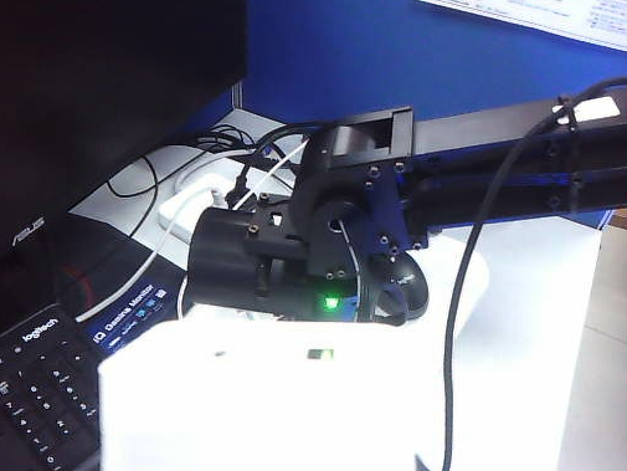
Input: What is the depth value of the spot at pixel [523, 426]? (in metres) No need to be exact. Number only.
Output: 0.54
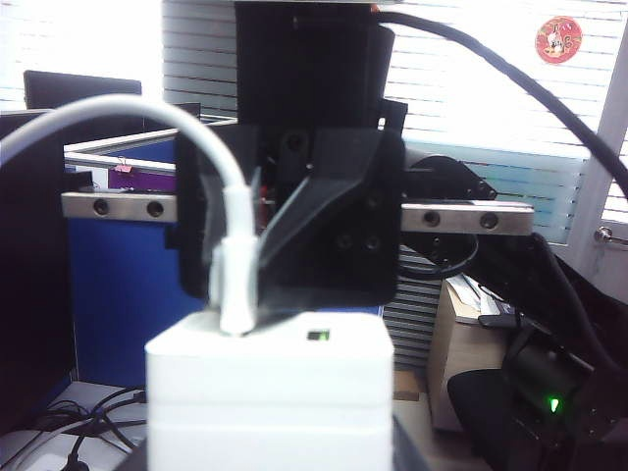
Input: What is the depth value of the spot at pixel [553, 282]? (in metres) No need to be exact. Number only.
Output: 0.30
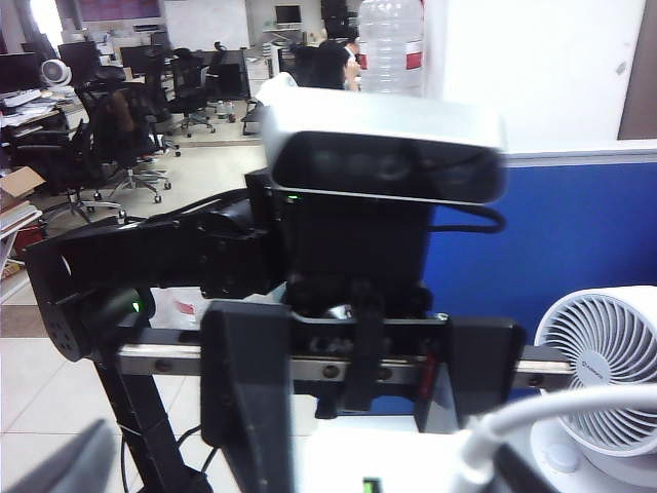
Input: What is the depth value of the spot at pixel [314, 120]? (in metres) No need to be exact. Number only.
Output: 0.13
